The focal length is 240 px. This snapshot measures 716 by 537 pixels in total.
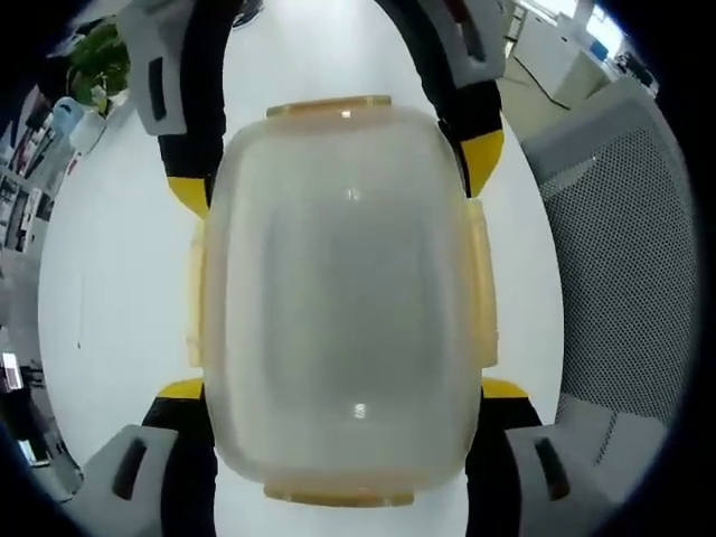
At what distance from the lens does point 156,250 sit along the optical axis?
0.552ft

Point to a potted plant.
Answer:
(95, 56)

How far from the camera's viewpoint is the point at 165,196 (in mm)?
179

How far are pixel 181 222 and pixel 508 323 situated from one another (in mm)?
279

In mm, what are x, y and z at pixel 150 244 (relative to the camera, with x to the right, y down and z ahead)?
(-199, -26, 170)

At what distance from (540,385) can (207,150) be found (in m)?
0.26

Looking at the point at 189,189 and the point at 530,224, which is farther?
the point at 530,224

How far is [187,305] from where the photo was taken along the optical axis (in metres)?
0.16

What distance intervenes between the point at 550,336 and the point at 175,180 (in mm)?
262

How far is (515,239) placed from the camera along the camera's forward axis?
0.15 meters

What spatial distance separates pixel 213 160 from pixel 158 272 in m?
0.15

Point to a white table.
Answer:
(112, 280)

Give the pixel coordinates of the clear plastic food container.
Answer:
(341, 291)

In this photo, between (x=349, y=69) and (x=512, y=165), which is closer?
(x=512, y=165)

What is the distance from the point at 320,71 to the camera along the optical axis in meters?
0.20

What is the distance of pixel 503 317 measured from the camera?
141mm

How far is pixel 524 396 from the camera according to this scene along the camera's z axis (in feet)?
0.23

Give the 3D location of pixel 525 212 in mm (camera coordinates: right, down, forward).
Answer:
(143, -48, 154)

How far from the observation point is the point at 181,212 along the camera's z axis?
172 mm

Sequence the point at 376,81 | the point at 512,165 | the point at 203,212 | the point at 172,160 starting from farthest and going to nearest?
1. the point at 376,81
2. the point at 512,165
3. the point at 203,212
4. the point at 172,160

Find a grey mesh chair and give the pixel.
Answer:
(627, 257)
